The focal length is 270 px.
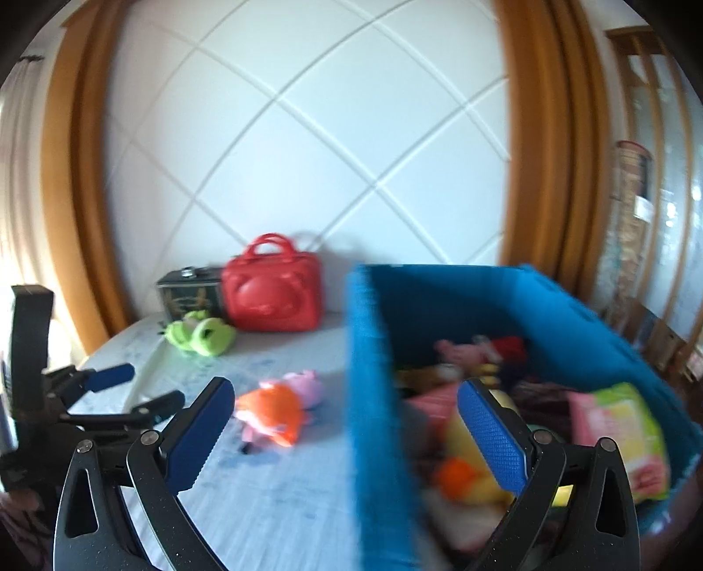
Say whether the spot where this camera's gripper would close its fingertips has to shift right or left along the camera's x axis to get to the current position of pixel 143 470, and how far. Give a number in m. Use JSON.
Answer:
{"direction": "left", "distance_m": 0.056}

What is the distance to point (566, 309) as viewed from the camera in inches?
14.26

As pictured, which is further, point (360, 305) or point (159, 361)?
point (159, 361)

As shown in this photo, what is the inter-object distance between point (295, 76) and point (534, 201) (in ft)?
2.65

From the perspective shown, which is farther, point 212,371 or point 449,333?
point 212,371

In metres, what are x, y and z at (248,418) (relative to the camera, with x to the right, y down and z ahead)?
(-0.190, 0.229, 0.462)

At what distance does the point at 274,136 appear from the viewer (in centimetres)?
67.4

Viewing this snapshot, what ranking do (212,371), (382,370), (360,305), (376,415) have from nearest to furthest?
(376,415)
(382,370)
(360,305)
(212,371)

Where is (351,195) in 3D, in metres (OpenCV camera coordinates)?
(0.014, -0.305, 0.761)

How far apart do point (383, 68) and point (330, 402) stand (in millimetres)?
916

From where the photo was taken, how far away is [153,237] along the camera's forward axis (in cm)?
78.0

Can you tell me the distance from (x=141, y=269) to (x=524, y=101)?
4.711 feet

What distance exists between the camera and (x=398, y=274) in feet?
1.69

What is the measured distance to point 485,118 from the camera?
633mm

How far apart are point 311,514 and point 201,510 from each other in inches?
7.64

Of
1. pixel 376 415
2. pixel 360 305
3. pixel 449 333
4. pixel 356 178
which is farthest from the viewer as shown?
pixel 356 178

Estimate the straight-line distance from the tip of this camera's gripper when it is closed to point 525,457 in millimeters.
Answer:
90

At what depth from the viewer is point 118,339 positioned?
728 mm

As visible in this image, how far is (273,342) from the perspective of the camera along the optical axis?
0.77 metres

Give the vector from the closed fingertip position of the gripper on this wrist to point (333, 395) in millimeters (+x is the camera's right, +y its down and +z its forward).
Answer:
(-31, 181, 455)

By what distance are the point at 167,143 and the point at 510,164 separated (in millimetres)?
1089

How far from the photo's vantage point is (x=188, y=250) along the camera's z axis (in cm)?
81.3

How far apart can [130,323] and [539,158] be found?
1581mm

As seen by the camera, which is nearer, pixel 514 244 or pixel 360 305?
pixel 360 305

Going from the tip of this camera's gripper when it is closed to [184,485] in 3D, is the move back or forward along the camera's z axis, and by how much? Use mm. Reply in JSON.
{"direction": "back", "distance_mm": 72}

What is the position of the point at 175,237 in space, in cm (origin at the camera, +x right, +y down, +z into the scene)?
(-59.2, -21.2, 78.9)

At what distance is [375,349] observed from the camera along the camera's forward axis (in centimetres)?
26.1
